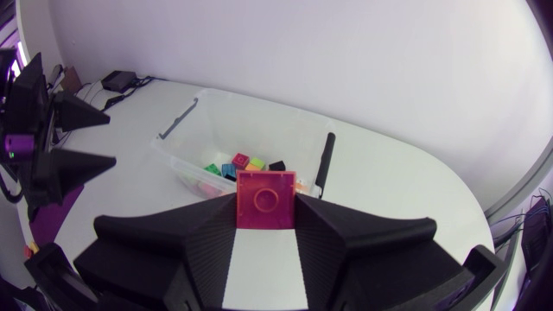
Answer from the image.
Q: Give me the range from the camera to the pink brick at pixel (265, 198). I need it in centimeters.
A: 10.0
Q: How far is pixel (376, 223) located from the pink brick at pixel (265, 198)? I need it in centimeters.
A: 6.1
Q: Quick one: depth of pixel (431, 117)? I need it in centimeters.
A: 46.4
